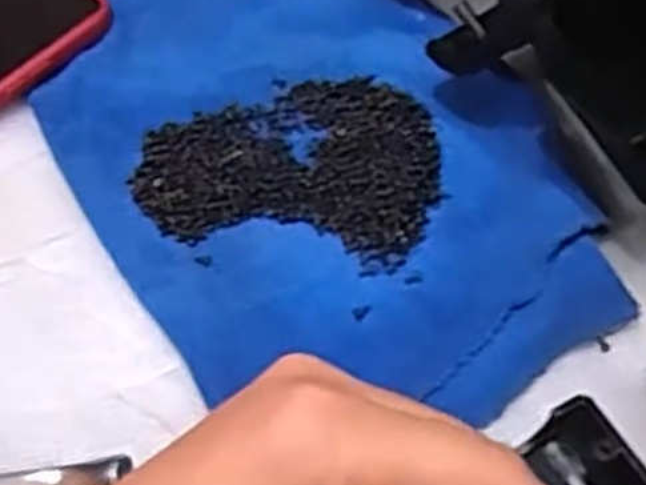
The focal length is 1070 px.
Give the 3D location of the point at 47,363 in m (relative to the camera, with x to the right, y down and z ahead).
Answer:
(-0.093, 0.040, 0.365)

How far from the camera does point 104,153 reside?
15.98 inches

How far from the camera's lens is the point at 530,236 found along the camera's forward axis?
1.187 ft

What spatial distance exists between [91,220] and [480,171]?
5.60 inches

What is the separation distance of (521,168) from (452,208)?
0.029 m

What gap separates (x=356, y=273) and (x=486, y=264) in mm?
44

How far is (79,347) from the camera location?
36.6 centimetres

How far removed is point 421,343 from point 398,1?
0.533 ft

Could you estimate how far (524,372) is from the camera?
0.345 meters

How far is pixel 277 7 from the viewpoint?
44.7 centimetres

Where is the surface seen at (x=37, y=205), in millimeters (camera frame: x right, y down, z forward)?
(-106, -14, 399)

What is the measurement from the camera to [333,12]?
44.1cm

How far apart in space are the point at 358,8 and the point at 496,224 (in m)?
0.124

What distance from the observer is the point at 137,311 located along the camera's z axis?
369mm

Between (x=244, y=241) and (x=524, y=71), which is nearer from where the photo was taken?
(x=244, y=241)

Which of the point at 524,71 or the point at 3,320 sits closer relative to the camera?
the point at 3,320

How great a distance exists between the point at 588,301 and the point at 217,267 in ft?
0.409

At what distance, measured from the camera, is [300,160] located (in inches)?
15.61

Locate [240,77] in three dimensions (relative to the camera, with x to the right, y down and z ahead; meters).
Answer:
(-0.033, -0.066, 0.423)

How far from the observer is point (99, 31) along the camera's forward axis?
437 mm
